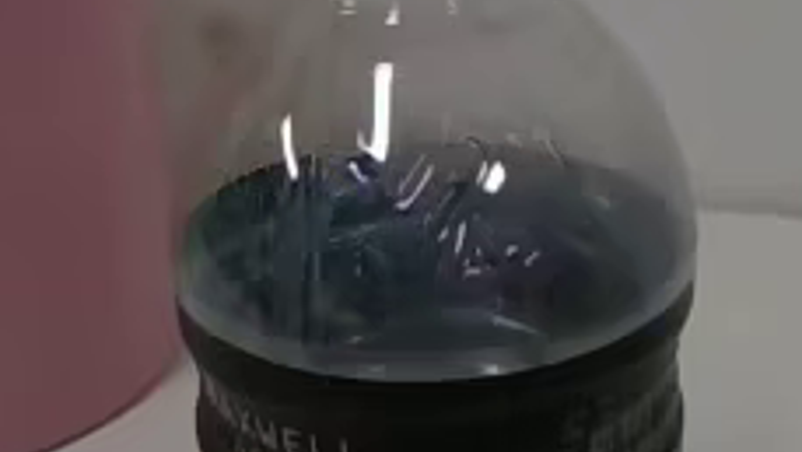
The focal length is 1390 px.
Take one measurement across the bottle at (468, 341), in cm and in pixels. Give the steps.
Physical span ≈ 6.2 cm
Endpoints: (187, 341), (681, 341)
Span in pixels = 681 - 187 = 494 px
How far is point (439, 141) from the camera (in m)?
0.157
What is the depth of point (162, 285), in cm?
37.8
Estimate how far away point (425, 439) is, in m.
0.161
